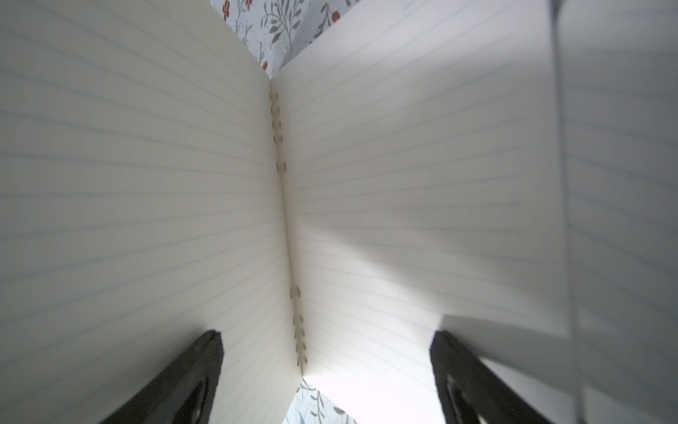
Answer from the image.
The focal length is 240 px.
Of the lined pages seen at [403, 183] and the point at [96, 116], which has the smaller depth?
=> point at [96, 116]
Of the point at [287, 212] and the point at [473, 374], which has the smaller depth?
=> point at [473, 374]
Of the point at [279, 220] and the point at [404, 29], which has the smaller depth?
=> point at [404, 29]
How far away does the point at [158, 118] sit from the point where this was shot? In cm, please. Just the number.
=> 8.1
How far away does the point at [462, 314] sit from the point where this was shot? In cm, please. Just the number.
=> 9.5
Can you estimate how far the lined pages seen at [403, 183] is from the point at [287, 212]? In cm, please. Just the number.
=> 8.6
